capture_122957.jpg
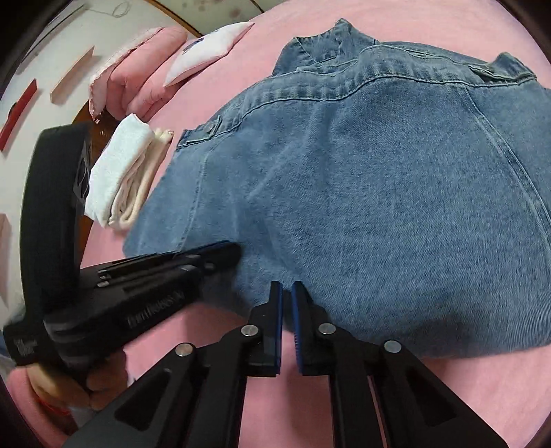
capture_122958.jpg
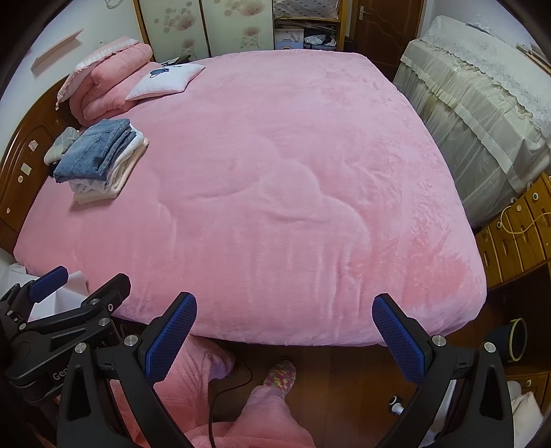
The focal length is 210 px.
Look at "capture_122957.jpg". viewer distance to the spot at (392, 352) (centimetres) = 6.1
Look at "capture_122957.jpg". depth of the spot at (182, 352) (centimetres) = 6.3
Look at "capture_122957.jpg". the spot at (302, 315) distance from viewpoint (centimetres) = 8.9
